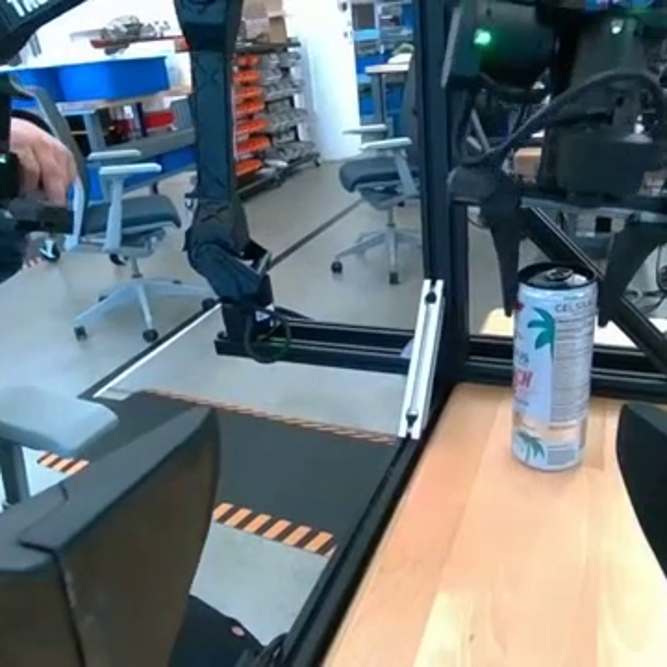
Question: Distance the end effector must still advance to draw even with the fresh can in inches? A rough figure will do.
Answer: 12

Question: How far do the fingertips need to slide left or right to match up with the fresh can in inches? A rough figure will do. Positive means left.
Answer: -5

